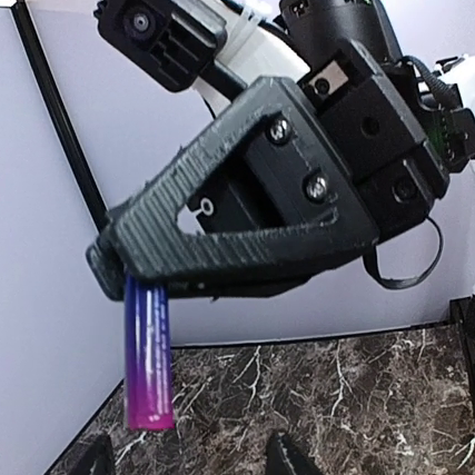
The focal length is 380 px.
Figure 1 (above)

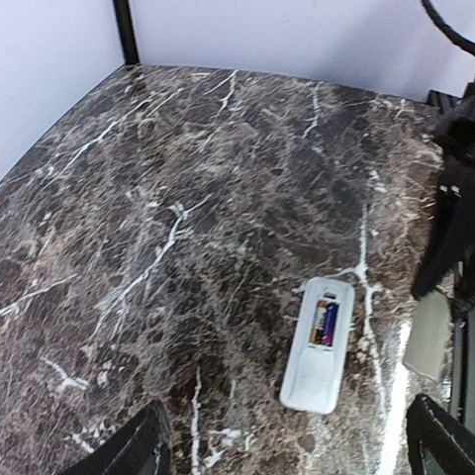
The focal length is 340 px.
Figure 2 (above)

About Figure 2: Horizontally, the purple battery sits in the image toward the right.
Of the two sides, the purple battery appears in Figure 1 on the left.
